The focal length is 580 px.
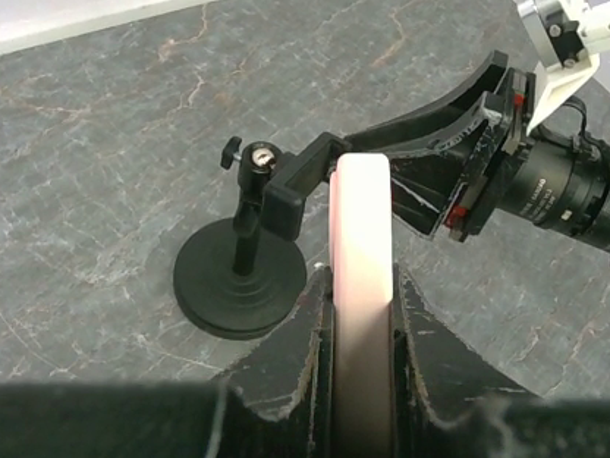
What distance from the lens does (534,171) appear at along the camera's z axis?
0.313m

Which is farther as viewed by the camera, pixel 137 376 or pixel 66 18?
pixel 66 18

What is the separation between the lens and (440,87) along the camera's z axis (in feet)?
2.233

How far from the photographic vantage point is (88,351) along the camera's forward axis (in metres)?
0.465

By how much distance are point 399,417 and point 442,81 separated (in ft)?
2.109

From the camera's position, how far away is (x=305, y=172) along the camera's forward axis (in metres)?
0.349

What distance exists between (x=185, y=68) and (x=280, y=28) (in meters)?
0.132

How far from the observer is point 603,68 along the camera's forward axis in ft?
2.470

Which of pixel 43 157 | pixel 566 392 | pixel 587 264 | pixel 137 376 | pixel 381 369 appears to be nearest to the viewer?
pixel 381 369

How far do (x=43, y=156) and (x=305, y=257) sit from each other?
0.254 metres

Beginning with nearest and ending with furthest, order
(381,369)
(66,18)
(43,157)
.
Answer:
(381,369)
(43,157)
(66,18)

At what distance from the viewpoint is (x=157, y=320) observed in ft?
1.590

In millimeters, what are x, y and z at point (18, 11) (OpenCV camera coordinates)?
(-288, -220, 606)

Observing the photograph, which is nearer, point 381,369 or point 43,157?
point 381,369

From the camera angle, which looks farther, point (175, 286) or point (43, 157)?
point (43, 157)

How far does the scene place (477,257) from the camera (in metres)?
0.564

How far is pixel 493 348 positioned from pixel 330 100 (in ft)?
1.037

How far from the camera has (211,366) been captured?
1.551ft

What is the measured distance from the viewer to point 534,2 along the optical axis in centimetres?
26.7

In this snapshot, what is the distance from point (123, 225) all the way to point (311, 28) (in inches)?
13.26

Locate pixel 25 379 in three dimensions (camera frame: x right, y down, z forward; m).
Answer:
(-0.203, 0.110, 0.448)

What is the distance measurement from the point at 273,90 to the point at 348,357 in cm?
55.3

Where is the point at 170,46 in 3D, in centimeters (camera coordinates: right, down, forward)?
(-14.5, -19.9, 64.0)
